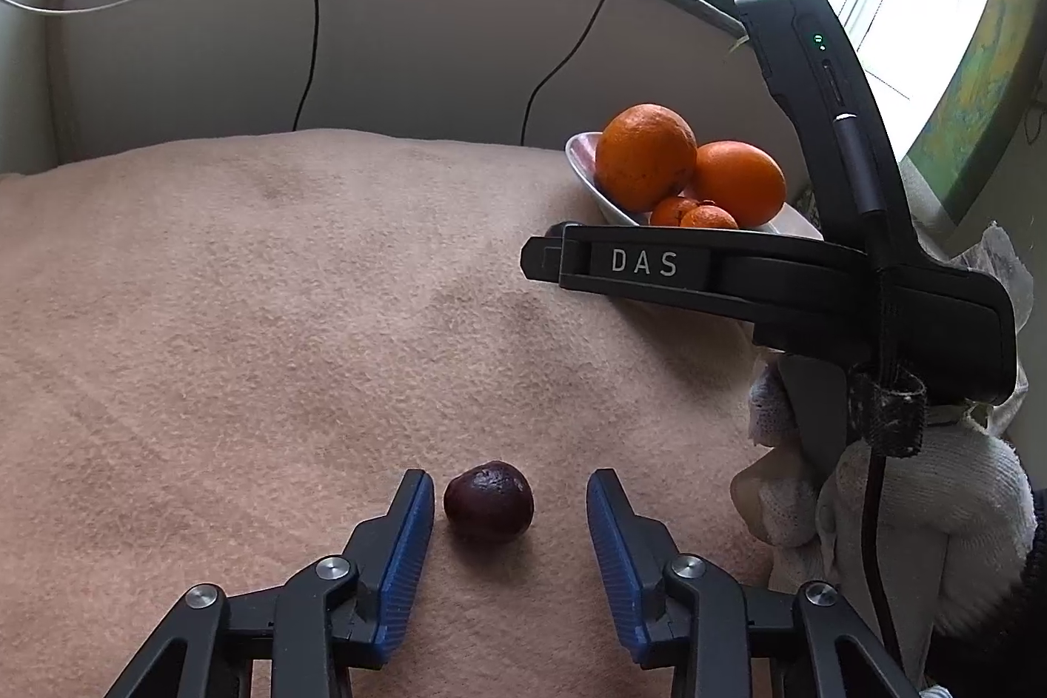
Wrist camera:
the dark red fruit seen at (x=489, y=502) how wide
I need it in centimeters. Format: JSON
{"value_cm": 2.4}

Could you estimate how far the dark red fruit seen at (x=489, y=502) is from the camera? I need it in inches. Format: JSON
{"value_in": 4.5}

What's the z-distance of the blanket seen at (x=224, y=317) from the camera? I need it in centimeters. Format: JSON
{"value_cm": 14.5}

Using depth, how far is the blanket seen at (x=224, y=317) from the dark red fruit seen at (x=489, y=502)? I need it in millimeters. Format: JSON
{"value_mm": 118}

